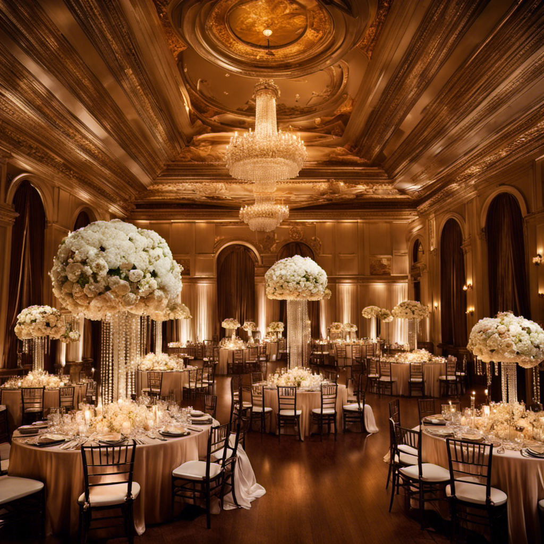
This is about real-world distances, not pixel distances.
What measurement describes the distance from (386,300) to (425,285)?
2.14 metres

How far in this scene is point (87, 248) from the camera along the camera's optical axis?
167 inches

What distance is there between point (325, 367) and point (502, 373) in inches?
421

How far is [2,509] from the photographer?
4.35m

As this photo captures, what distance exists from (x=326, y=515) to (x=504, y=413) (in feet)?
7.63

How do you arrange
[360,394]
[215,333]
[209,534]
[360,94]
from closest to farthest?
1. [209,534]
2. [360,394]
3. [360,94]
4. [215,333]

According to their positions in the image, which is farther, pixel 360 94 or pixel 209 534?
pixel 360 94

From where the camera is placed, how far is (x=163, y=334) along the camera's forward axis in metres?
18.5

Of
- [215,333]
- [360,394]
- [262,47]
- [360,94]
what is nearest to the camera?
[360,394]

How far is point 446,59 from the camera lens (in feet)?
28.8

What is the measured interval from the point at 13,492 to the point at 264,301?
14.8 m

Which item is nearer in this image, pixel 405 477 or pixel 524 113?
pixel 405 477

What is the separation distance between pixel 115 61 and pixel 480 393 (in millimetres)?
10926

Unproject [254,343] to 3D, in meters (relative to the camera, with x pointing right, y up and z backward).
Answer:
(-0.62, -2.51, -16.59)

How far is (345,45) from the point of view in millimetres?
9812

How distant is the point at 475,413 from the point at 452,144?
8279 millimetres

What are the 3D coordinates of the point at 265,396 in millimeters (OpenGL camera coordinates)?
(-113, -2102, -8062)

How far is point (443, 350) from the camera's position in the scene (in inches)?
574

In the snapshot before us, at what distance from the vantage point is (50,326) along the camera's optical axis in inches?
324

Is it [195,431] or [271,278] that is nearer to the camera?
[195,431]

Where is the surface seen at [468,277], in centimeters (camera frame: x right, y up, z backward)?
(533, -14, -1288)

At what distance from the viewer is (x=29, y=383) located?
8172 mm

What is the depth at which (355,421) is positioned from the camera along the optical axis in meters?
8.12
